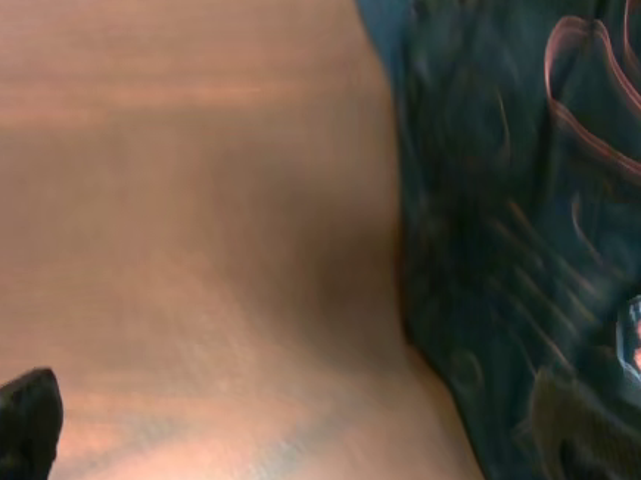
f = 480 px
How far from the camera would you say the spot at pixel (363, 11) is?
Approximately 30.8 cm.
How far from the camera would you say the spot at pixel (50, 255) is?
Approximately 25.8 cm.
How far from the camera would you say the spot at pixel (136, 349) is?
Approximately 24.1 cm.
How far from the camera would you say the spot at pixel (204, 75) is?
Approximately 29.5 cm.
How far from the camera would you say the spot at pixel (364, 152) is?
Approximately 27.5 cm.
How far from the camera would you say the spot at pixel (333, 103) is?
Approximately 28.6 cm.
